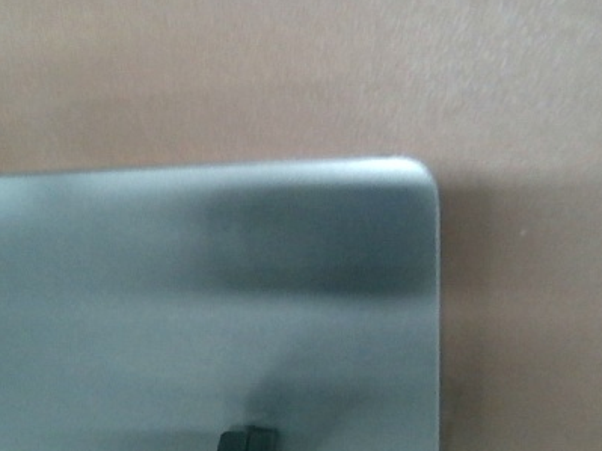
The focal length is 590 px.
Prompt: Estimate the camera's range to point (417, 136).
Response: Its depth is about 15.0 cm.

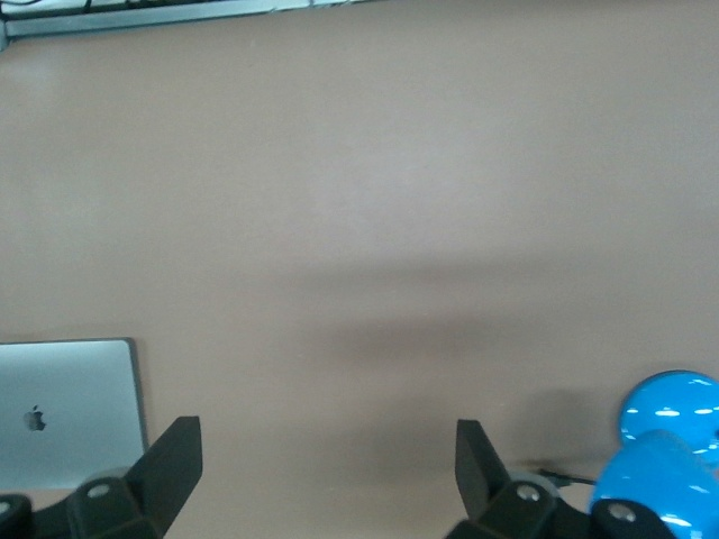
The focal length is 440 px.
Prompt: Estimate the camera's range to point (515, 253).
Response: Its depth is about 53.0 cm.

